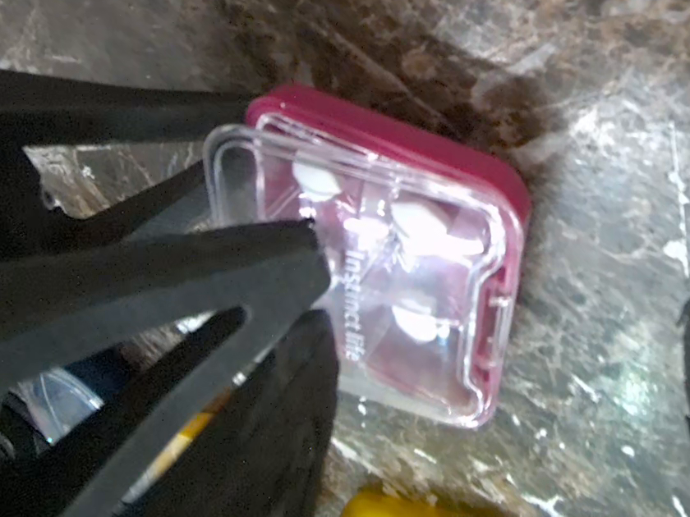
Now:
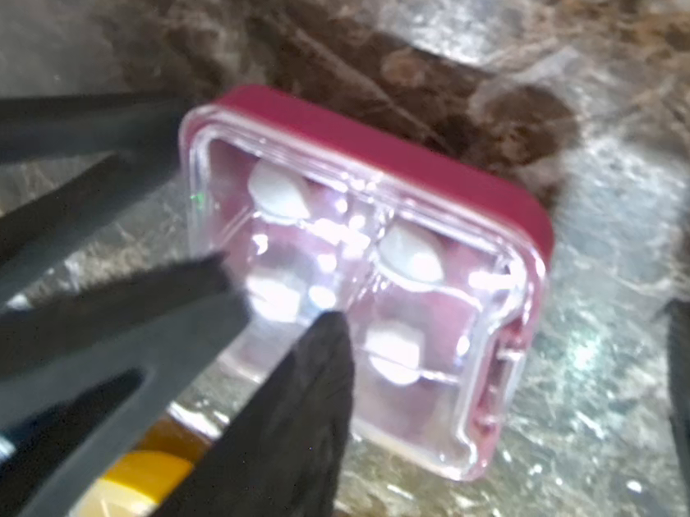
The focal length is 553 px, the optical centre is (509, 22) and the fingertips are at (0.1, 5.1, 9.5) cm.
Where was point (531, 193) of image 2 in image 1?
[520, 169]
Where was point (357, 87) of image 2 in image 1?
[383, 80]
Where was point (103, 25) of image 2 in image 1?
[186, 32]
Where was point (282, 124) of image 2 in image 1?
[316, 115]
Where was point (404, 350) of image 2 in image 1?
[420, 312]
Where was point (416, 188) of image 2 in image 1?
[417, 166]
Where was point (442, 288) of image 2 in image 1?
[445, 253]
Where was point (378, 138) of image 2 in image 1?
[393, 125]
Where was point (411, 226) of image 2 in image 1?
[418, 198]
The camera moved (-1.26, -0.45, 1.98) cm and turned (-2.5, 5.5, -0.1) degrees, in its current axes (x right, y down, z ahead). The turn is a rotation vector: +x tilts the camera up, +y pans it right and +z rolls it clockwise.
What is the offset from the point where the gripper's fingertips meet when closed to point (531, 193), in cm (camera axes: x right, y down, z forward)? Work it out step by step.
Match in image 1: (520, 169)
Lens distortion: small
With the camera's turn undone = (520, 169) rotated by (2.5, -5.5, 0.1) degrees = (467, 144)
Disparity in x = 467 - 531 = -64 px
Pixels from centre = 467 - 509 = -42 px
Depth = (focal length * move right - pixels from centre * move ahead) / disparity = (553 * (-1.26) - (-42) * 1.98) / (-64) = (-696.78 - (-83.16)) / (-64) = -613.62 / (-64) = 9.6 cm
Right of the camera ~ 0.4 cm
Down from the camera ~ 2.8 cm
Offset = (right, down, depth) - fingertips = (0.4, 2.8, 9.6) - (0.1, 5.1, 9.5) = (0.3, -2.3, 0.1) cm
Would the fingertips close on that exact spot? no
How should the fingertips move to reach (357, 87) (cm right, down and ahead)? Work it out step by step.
Match in image 1: (383, 80)
Lens distortion: small
With the camera's turn undone = (383, 80) rotated by (2.5, -5.5, 0.1) degrees = (326, 57)
Disparity in x = 326 - 357 = -31 px
Pixels from centre = 326 - 509 = -183 px
Depth = (focal length * move right - pixels from centre * move ahead) / disparity = (553 * (-1.26) - (-183) * 1.98) / (-31) = (-696.78 - (-362.34)) / (-31) = -334.44 / (-31) = 10.8 cm
Right of the camera = (x - centre x) * depth / focal length = (357 - 509) * 10.8 / 553 = -3.0 cm
Down from the camera = (y - centre y) * depth / focal length = (87 - 22) * 10.8 / 553 = 1.3 cm
Offset = (right, down, depth) - fingertips = (-3.0, 1.3, 10.8) - (0.1, 5.1, 9.5) = (-3.1, -3.8, 1.3) cm
Would the fingertips close on that exact spot? no
